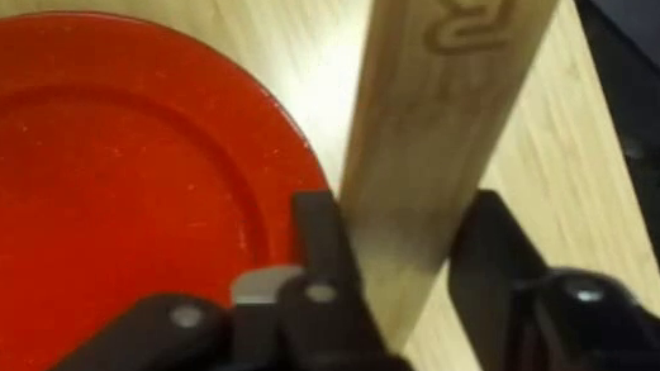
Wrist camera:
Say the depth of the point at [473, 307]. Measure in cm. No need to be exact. I'd estimate 16 cm.
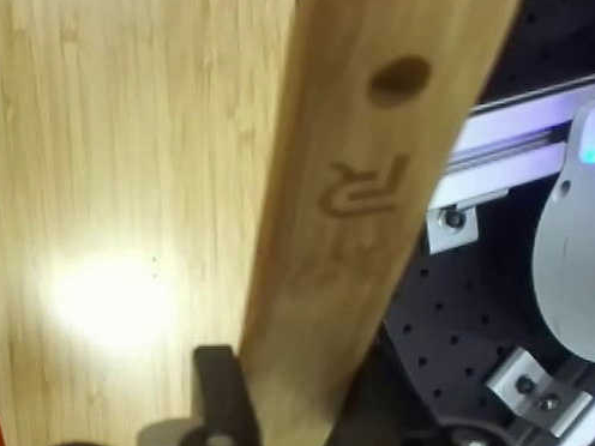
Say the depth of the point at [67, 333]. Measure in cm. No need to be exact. I'd estimate 39 cm.
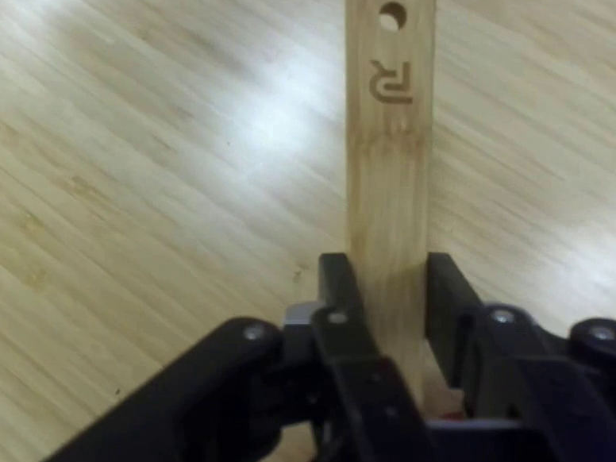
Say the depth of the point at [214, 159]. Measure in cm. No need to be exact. I'd estimate 23 cm.
